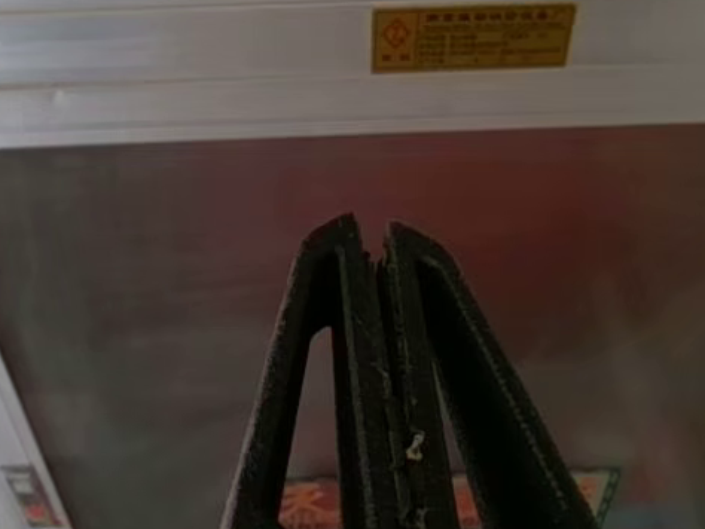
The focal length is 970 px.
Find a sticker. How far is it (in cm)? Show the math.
Pixel: (482, 34)
Opposite edges: (373, 40), (570, 34)
Span in the image = sqrt((570 - 373)**2 + (40 - 34)**2) = 197 px
Physical span ~ 9.1 cm
Distance from the camera = focal length * physical span / span in the image = 970 * 9.1 / 197 = 44.8 cm
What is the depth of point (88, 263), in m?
0.564
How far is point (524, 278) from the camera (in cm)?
56.8
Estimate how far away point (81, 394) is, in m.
0.651
